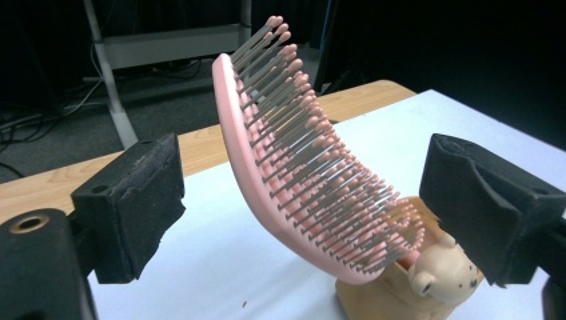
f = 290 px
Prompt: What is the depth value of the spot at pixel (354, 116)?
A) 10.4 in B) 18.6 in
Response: B

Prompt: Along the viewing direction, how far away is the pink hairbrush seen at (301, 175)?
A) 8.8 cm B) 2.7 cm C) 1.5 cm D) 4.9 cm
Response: A

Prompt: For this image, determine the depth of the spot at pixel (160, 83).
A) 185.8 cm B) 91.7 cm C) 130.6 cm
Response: A

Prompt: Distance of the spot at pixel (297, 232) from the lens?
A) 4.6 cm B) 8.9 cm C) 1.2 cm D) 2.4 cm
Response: B

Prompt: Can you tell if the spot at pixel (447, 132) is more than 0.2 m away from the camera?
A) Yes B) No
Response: A

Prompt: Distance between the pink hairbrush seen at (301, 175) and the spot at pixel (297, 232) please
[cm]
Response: 1.8 cm

